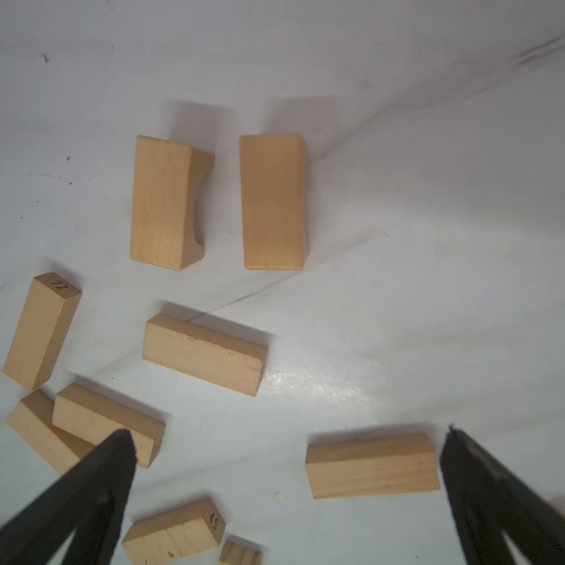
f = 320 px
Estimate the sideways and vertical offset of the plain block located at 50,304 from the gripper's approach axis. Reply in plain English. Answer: The gripper should go 0.148 meters to the left and 0.022 meters down.
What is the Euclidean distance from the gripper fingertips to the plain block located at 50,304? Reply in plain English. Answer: That's about 0.186 meters.
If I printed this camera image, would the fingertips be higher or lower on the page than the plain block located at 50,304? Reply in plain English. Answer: In the camera image, the fingertips appear lower than the plain block located at 50,304.
